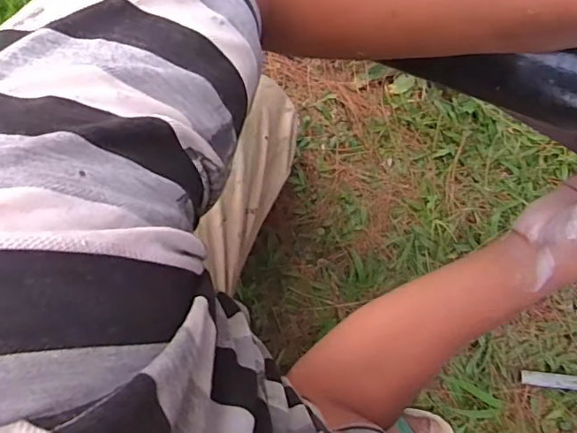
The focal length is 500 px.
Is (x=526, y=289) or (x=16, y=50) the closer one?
(x=16, y=50)

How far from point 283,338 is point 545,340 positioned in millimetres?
409

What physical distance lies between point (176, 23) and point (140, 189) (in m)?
0.086

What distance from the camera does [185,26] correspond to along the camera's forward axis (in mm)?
200

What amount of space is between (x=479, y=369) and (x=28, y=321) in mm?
774

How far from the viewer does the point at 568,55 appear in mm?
288

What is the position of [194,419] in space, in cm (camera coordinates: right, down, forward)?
(-2.6, 5.6, 14.0)

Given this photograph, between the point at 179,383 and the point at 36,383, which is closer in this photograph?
the point at 36,383

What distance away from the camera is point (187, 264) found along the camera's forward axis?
15.6 centimetres

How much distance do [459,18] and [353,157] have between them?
1.772 feet

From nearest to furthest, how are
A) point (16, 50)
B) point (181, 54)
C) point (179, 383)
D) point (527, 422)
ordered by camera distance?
point (179, 383) < point (16, 50) < point (181, 54) < point (527, 422)

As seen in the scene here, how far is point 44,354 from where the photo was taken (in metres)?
0.107

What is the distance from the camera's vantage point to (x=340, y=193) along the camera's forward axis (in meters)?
0.797

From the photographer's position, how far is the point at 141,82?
174 mm

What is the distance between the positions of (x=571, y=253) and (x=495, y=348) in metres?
0.466

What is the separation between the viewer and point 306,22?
0.268 meters

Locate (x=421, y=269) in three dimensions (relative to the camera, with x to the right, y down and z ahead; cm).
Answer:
(20.7, 8.2, 76.8)

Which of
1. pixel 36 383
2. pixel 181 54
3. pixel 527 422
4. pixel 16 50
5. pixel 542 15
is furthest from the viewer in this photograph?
pixel 527 422

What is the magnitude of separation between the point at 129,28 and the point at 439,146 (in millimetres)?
665

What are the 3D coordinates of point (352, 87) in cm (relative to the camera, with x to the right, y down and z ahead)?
(10.1, -20.4, 78.8)

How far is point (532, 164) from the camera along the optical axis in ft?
2.499

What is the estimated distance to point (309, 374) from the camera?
47.9cm

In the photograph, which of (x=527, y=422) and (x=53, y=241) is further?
(x=527, y=422)
